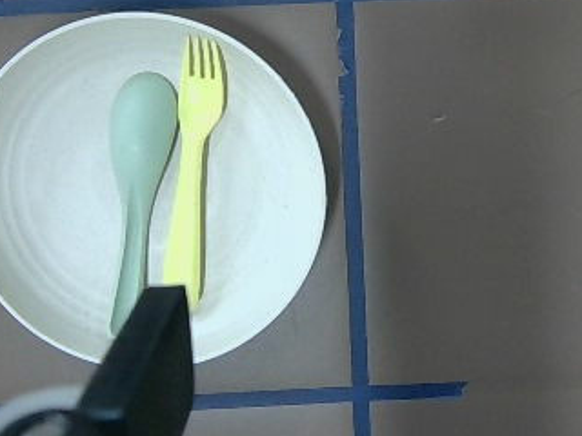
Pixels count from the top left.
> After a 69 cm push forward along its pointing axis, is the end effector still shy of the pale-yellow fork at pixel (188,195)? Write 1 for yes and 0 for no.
0
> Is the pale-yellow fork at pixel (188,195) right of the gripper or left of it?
Left!
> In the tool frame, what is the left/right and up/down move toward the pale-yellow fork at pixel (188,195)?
Left 12.6 cm, then down 7.7 cm
